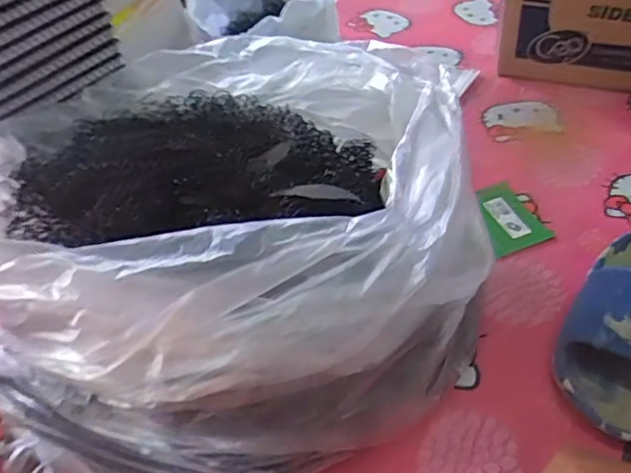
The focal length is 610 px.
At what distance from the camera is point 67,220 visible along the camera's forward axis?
36.3cm

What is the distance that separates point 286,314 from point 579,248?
29.5 cm

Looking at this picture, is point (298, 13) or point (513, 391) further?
point (298, 13)

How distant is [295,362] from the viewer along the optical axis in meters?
0.303

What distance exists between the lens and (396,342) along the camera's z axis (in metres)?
0.324

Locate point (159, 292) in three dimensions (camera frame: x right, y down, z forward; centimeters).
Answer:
(-7.1, 2.5, 28.1)

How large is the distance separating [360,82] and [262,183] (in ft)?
0.489

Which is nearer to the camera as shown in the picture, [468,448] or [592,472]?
[592,472]

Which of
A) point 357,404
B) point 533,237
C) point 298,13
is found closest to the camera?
point 357,404

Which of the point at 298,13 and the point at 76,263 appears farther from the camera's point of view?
the point at 298,13

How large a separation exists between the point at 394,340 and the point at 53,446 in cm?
21.6

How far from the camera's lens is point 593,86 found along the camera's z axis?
64.4 centimetres

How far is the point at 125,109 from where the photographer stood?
0.506 m

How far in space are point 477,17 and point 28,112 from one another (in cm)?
59.0

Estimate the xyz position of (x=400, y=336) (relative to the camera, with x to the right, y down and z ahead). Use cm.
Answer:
(4.6, 5.4, 32.5)

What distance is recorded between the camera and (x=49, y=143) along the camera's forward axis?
46.9 cm

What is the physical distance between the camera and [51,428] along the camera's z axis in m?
0.385

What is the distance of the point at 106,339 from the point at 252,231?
8.4 centimetres

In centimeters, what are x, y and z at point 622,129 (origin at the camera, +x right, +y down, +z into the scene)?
(30.9, -10.8, 59.1)

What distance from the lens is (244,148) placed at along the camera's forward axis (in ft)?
1.244

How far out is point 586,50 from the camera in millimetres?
620

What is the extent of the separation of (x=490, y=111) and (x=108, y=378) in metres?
0.486

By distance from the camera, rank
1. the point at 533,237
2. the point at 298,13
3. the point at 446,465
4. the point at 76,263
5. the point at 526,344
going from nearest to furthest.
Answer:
1. the point at 76,263
2. the point at 446,465
3. the point at 526,344
4. the point at 533,237
5. the point at 298,13
